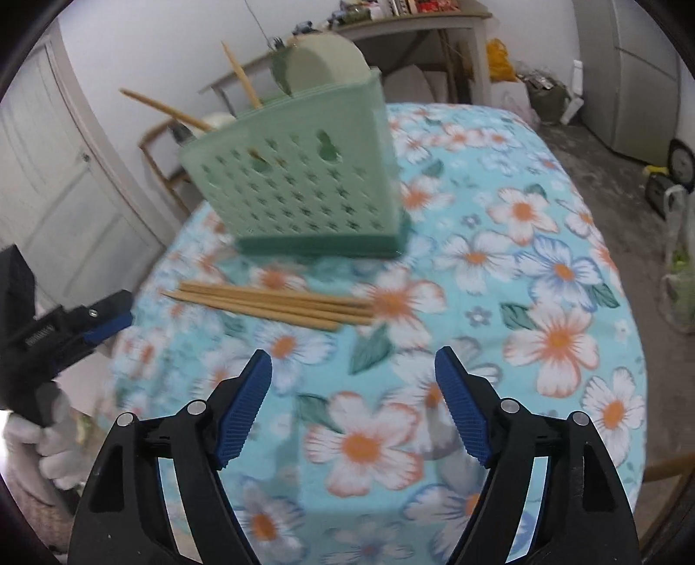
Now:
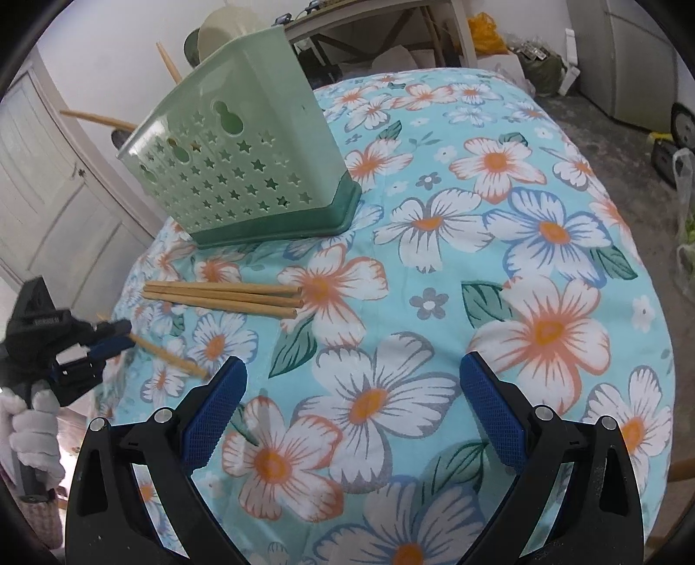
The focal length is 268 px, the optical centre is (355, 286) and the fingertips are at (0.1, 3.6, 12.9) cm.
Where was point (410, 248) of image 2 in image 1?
[462, 276]
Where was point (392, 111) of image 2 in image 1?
[432, 149]
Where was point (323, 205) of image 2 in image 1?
[392, 234]
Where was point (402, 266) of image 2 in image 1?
[457, 289]
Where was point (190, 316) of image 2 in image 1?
[249, 318]
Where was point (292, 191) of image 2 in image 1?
[367, 218]
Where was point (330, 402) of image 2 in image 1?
[409, 392]
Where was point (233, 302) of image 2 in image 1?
[306, 310]
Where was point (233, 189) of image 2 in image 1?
[307, 207]
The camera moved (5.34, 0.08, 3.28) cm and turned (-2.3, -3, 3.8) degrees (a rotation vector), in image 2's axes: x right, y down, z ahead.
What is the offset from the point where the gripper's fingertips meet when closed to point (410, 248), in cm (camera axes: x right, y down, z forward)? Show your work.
In image 1: (462, 276)
Lens distortion: too large to triangulate
Depth by eye: about 13.9 cm
Right of the camera = (x - centre x) * depth / focal length = (410 - 355) * 13.9 / 268 = 2.9 cm
Down from the camera = (y - centre y) * depth / focal length = (248 - 286) * 13.9 / 268 = -2.0 cm
From the fingertips = (right, down, depth) - fingertips = (2.9, -2.0, 13.9) - (0.1, 3.6, 12.9) = (2.8, -5.6, 1.0) cm
Would closing now pinch that exact spot? no
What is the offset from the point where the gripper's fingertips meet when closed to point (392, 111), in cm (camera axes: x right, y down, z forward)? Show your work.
In image 1: (432, 149)
Lens distortion: too large to triangulate
Depth by eye: about 22.3 cm
Right of the camera: about 3.7 cm
Down from the camera: about -17.3 cm
From the fingertips = (right, down, depth) - fingertips = (3.7, -17.3, 22.3) - (0.1, 3.6, 12.9) = (3.6, -20.9, 9.4) cm
Would closing now pinch that exact spot? no
